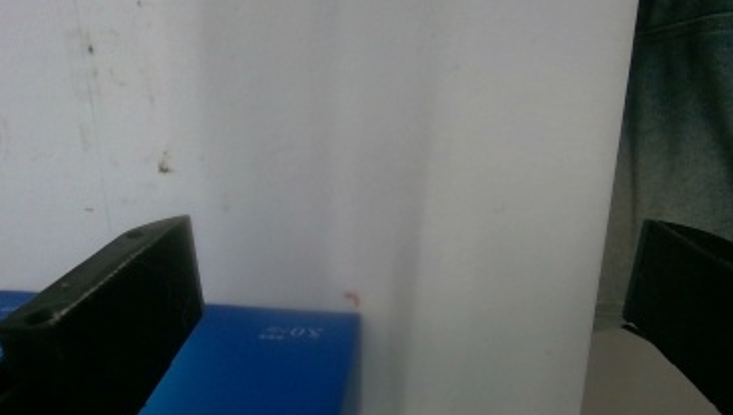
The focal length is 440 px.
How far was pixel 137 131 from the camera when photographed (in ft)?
0.83

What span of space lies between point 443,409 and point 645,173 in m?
0.24

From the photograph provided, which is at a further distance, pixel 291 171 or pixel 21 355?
pixel 291 171

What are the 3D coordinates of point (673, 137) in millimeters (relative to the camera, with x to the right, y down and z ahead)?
(236, -54, 331)

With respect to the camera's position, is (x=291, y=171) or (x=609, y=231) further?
(x=609, y=231)

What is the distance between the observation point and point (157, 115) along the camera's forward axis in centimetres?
24.9

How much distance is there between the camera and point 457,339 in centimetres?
26.4

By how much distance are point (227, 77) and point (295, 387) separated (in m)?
0.17

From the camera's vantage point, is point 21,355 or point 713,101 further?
point 713,101

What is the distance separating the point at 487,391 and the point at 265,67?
9.29 inches

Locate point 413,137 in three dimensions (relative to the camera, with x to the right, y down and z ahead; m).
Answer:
(0.026, -0.039, 0.240)

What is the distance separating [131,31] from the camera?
0.789 feet

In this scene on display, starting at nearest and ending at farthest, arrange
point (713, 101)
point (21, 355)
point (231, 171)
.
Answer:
point (21, 355) < point (231, 171) < point (713, 101)

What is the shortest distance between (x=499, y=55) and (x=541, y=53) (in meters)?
0.02

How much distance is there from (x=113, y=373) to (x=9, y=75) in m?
0.27

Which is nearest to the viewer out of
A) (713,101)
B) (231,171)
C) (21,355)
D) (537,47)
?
(21,355)

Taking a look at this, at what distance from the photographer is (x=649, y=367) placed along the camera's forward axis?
877 mm

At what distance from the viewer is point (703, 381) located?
7.4 cm

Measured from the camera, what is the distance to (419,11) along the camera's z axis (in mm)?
226

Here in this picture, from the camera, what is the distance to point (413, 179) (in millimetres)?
246

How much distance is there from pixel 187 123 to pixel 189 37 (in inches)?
1.84

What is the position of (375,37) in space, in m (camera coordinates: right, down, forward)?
(0.005, -0.090, 0.231)

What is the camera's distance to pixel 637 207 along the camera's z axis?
0.34 m
